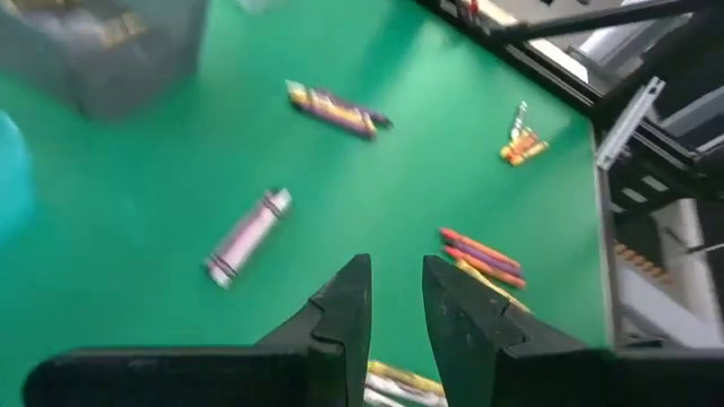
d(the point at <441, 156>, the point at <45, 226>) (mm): 352
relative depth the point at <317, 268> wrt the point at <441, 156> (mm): -126
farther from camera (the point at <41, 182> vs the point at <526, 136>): point at <526, 136>
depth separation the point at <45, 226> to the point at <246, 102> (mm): 113
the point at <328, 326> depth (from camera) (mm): 64
